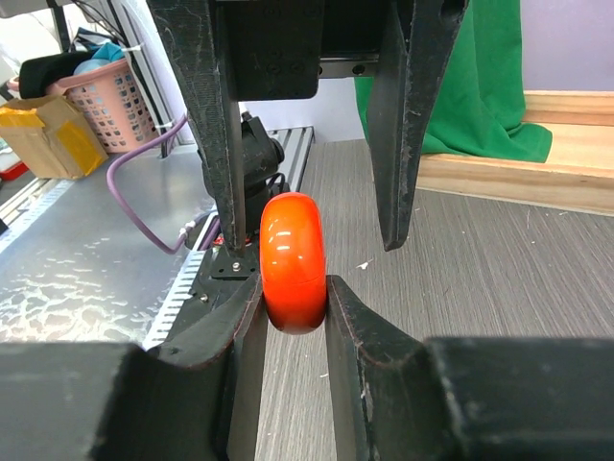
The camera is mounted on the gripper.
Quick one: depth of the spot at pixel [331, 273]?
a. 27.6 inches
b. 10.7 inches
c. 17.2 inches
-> c
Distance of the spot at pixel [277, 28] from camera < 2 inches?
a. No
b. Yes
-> a
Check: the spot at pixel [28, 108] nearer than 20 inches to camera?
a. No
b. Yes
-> a
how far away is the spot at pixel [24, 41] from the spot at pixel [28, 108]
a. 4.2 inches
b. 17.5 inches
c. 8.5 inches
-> c
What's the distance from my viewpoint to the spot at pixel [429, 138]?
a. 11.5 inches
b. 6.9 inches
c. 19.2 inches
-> c
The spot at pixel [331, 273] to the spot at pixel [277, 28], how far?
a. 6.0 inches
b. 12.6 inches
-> b
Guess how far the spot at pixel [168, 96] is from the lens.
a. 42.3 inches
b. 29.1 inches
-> b
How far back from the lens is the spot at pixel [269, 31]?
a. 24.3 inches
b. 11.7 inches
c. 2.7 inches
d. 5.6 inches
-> d
